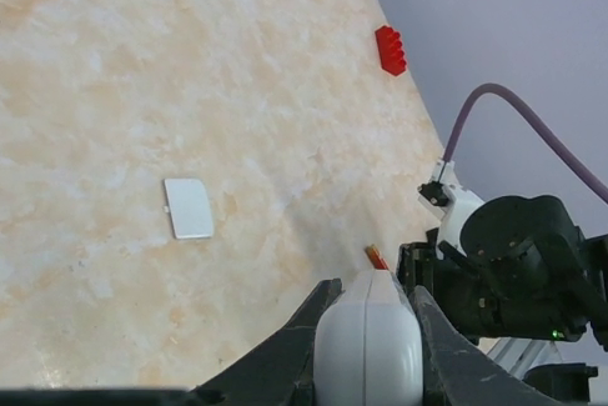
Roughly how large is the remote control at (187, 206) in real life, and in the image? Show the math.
Physical span ~ 4.8 cm
Edge pixels: (185, 179), (191, 238)
Span in pixels = sqrt((191 - 185)**2 + (238 - 179)**2) = 59 px
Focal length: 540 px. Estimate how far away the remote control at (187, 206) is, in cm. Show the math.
Distance from the camera = focal length * physical span / span in pixels = 540 * 4.8 / 59 = 43.9 cm
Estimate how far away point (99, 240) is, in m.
0.362
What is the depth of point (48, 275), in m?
0.330
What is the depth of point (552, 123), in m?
0.779
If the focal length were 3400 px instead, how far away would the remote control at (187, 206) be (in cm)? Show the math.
Distance from the camera = focal length * physical span / span in pixels = 3400 * 4.8 / 59 = 276.6 cm
